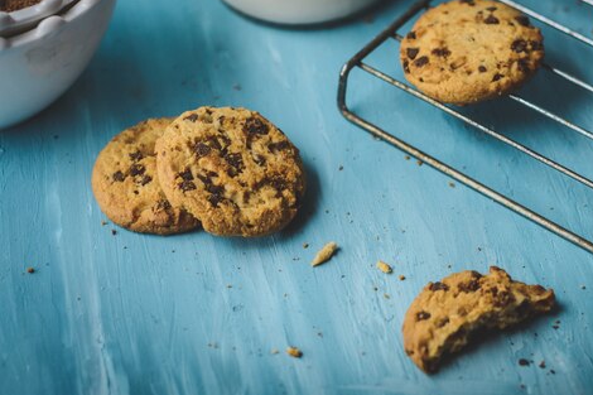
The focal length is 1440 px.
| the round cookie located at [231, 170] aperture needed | 58 millimetres |
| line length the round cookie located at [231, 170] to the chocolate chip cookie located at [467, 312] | 105 millimetres |
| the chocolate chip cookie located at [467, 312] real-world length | 55 millimetres |
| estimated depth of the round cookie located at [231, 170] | 542 millimetres |
